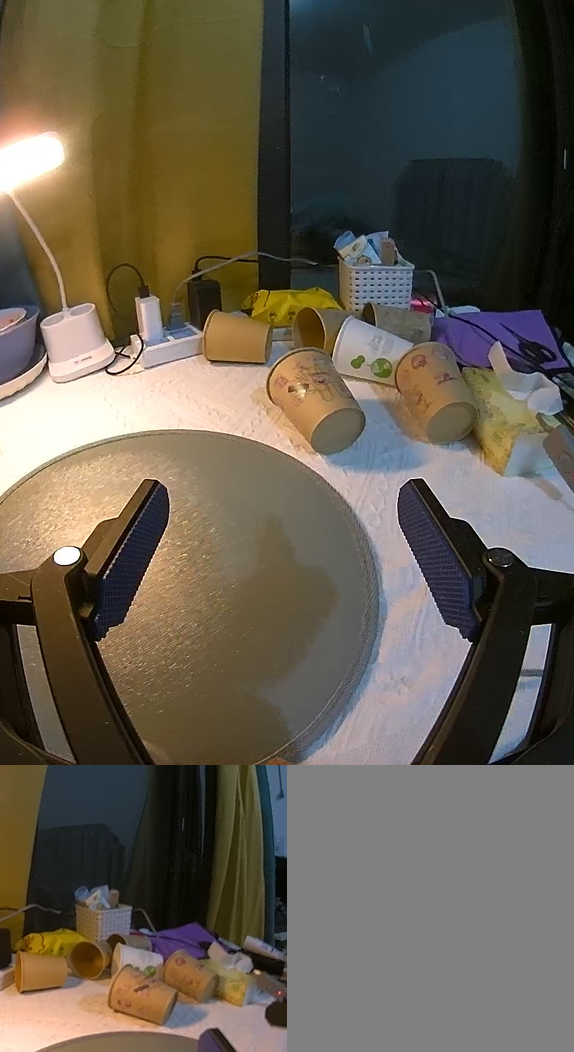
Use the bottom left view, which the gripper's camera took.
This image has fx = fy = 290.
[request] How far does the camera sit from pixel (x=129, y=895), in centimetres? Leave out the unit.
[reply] 126.6
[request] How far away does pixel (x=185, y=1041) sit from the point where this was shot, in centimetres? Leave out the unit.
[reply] 32.9
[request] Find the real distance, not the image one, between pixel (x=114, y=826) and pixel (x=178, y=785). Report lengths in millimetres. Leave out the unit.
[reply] 349
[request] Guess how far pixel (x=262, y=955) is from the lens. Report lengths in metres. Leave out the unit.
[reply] 0.613
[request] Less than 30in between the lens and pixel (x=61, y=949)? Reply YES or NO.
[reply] YES
